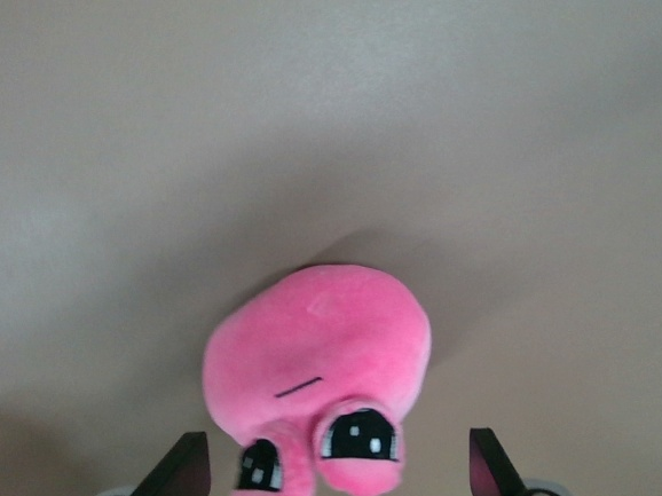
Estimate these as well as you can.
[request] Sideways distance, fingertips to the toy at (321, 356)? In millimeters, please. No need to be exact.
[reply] left by 21
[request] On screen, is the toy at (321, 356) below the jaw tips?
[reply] no
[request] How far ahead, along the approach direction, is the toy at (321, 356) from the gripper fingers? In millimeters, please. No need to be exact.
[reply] 142
